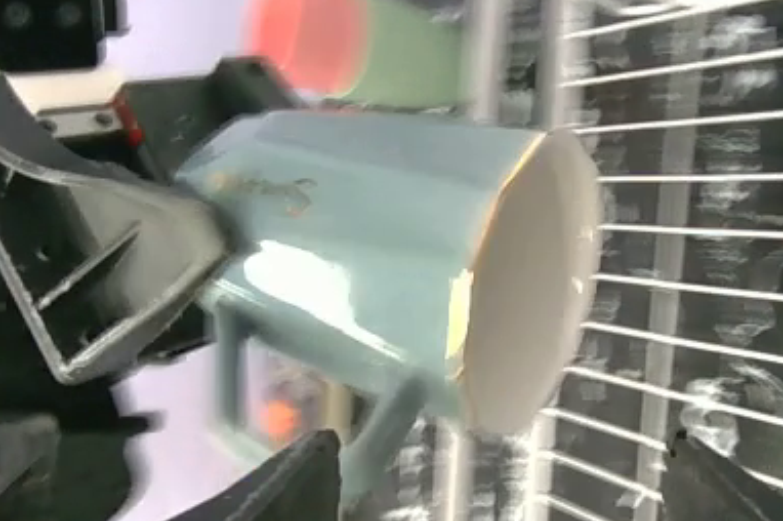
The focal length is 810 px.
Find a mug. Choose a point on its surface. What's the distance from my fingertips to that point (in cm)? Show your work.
Where the fingertips would meet: at (496, 448), depth ≈ 14.9 cm
Mug: at (419, 257), depth ≈ 19.1 cm
Ahead = object depth − fingertip depth = 19.1 − 14.9 = 4.2 cm
Right of the fingertips ≈ -1.9 cm
Down from the fingertips ≈ -4.0 cm
Total distance = √(ahead² + right² + down²) = √(4.2² + (-1.9)² + (-4.0)²) = 6.1 cm
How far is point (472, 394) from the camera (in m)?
0.193
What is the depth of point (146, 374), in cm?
80.4
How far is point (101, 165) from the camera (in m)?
0.239
